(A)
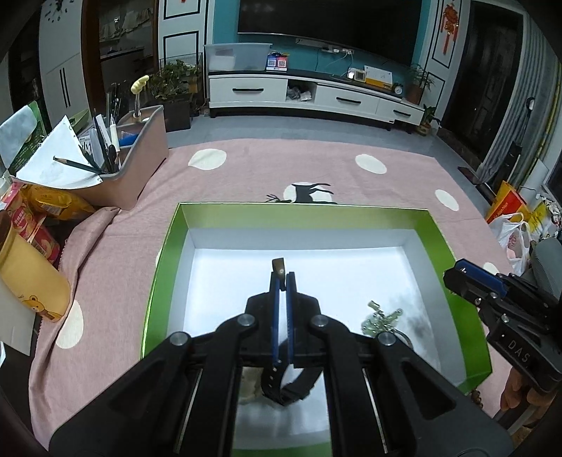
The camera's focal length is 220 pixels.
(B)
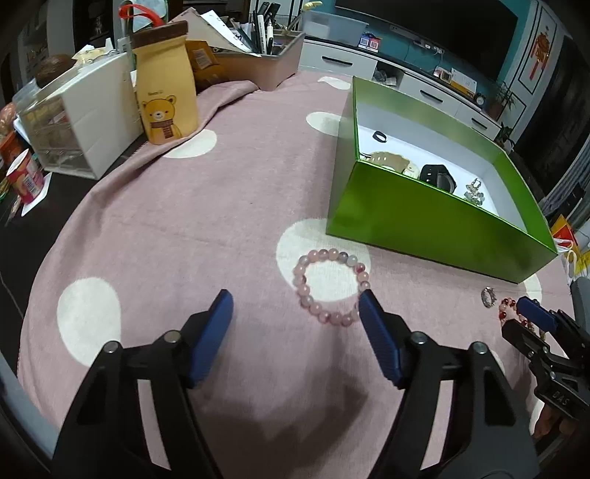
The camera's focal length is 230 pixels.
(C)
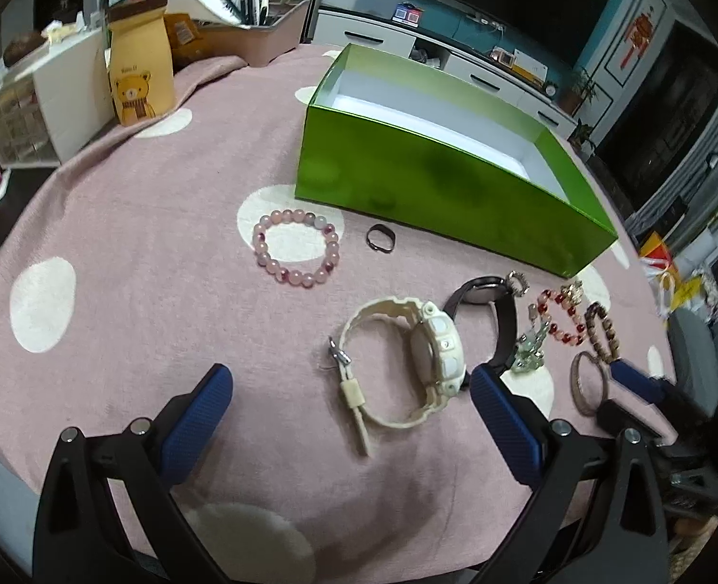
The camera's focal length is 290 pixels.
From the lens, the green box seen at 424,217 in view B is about 14 cm away.
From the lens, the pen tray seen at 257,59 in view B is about 27 cm away.
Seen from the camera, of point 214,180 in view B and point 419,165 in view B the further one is point 419,165 in view B.
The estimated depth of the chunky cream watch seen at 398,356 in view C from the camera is 16 cm.
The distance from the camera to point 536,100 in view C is 144 cm.
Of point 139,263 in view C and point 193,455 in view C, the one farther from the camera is point 139,263 in view C.
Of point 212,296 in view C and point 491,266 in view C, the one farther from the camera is point 491,266 in view C.
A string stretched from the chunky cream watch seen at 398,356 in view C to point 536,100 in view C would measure 224 cm.
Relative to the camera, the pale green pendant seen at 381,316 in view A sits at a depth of 19 cm.
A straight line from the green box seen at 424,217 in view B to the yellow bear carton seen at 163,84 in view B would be 26 cm long.
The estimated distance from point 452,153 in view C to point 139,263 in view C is 20 cm.
